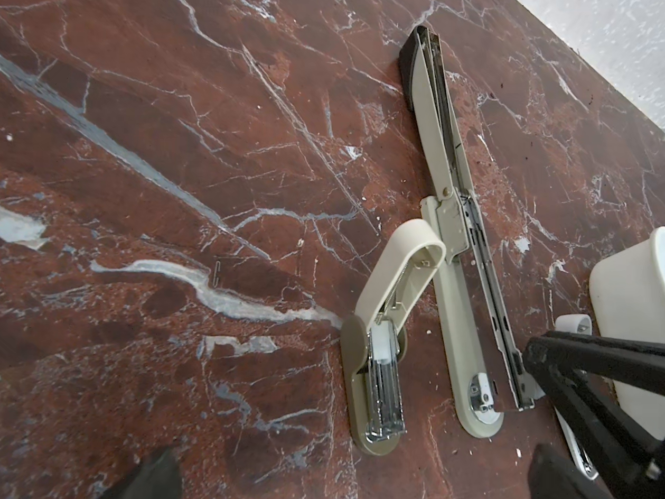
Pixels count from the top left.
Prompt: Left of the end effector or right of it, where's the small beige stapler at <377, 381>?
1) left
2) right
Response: 2

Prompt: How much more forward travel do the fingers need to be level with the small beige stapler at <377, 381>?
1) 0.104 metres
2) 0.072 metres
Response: 2

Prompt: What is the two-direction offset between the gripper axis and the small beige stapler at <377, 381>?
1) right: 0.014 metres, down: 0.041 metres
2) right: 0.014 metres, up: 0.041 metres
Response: 1

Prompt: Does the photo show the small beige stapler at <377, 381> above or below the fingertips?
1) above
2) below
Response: 1

